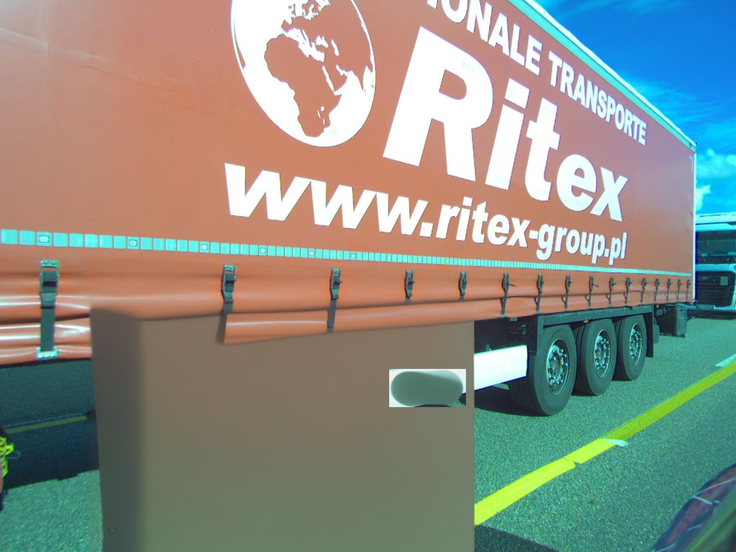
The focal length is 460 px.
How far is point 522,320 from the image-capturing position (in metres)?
4.82

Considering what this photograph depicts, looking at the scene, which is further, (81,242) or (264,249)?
(264,249)

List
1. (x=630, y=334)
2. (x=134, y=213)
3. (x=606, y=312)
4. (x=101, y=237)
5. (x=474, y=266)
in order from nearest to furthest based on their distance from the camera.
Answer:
(x=101, y=237)
(x=134, y=213)
(x=474, y=266)
(x=606, y=312)
(x=630, y=334)

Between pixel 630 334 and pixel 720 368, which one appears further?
pixel 720 368

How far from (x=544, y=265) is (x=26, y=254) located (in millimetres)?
4227

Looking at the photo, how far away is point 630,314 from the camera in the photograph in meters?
6.68

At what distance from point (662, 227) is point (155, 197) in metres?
7.39

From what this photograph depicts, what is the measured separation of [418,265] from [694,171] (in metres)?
7.78

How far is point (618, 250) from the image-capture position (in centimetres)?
600

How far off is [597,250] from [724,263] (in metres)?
15.5

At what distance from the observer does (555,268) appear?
5132 mm

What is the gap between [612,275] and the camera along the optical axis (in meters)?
5.91

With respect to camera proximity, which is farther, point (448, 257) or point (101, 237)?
point (448, 257)

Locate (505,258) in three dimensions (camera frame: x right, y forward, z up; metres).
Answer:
(1.20, 4.10, 0.15)

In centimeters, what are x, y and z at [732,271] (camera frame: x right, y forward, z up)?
(1290, 1705, 16)

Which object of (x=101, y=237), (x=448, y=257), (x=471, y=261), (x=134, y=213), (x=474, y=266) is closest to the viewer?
(x=101, y=237)

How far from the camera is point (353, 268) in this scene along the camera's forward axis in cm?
334

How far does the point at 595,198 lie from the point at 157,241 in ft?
16.5

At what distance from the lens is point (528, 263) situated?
4.42m

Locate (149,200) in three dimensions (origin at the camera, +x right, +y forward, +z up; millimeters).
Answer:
(-1168, 2367, 387)

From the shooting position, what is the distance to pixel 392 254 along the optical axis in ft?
9.67

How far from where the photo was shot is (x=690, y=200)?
848 cm

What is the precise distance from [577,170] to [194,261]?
168 inches
